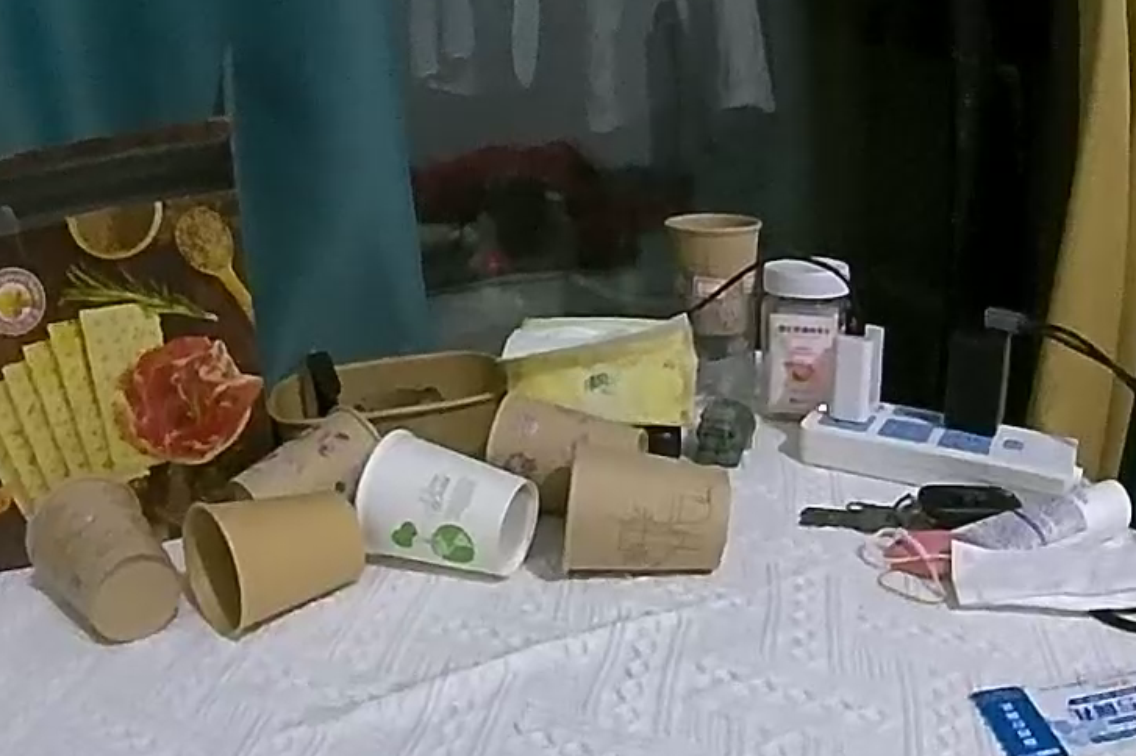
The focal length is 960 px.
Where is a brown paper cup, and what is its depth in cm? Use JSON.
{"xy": [261, 555], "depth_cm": 47.5}
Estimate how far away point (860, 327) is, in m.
0.593
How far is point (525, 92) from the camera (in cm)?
113.9
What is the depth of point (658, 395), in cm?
59.9
